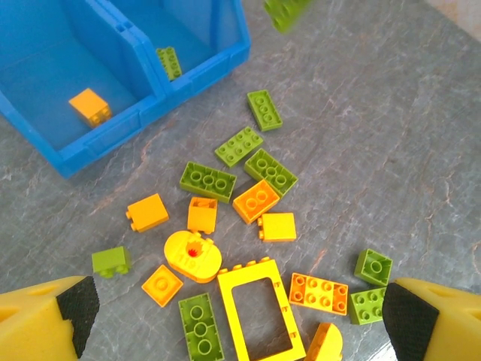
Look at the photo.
Input: Looking at the picture, are the fingertips to the right or to the left of the small square orange plastic brick at pixel (162, 285)? Return JSON.
Output: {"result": "right"}
Input: As seen from the wrist camera, should the lime green plastic brick at pixel (204, 346) be pushed left or right so that it lines up with the gripper? Return JSON.
Output: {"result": "right"}
Input: Which way in the image, up or down, should the robot move the small square orange plastic brick at pixel (162, 285) to put it at the lime green plastic brick at pixel (204, 346)? Return JSON.
Output: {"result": "down"}
